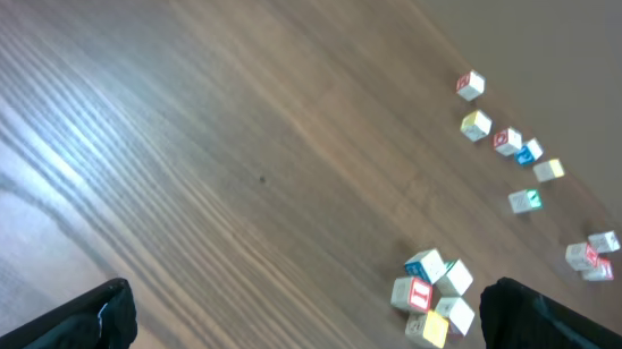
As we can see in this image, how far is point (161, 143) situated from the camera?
35.4 centimetres

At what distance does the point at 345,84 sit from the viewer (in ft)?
1.605

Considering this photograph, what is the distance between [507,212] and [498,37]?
0.939 ft

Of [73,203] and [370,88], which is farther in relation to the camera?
[370,88]

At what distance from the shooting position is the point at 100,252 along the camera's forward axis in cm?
30.3

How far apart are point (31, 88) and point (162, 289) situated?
8.21 inches

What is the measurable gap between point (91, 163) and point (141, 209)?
58 mm

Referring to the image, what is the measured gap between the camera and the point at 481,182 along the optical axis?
0.549 meters

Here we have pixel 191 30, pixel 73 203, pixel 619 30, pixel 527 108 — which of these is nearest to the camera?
pixel 73 203

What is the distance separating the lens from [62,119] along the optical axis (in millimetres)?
322

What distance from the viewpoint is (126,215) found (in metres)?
0.320

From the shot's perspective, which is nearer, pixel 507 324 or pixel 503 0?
pixel 507 324

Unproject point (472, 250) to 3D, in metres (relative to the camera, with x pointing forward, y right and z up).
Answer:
(0.493, 0.218, -0.103)

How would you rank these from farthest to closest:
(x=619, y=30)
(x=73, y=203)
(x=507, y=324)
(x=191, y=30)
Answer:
(x=619, y=30) → (x=191, y=30) → (x=73, y=203) → (x=507, y=324)

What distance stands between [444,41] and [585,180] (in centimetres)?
37.6

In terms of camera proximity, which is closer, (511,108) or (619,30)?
(619,30)

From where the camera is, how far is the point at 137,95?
14.11 inches

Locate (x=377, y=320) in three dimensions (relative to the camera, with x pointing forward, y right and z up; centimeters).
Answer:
(39.5, 7.1, -15.6)

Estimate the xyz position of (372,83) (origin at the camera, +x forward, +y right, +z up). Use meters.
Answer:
(0.514, 0.087, 0.128)

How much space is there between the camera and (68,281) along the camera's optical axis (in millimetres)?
288

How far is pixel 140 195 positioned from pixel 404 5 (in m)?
0.521

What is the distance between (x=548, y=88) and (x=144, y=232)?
643mm

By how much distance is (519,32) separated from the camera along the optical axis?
57.2cm
